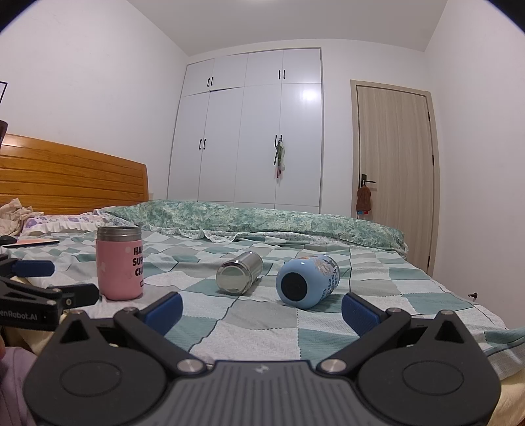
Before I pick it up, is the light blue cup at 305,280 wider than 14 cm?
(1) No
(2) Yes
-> (1)
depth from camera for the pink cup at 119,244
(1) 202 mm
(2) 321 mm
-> (2)
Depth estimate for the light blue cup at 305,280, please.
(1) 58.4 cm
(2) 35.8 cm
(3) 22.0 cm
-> (2)
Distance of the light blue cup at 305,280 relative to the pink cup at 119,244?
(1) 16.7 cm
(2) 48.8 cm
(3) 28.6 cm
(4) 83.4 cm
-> (3)
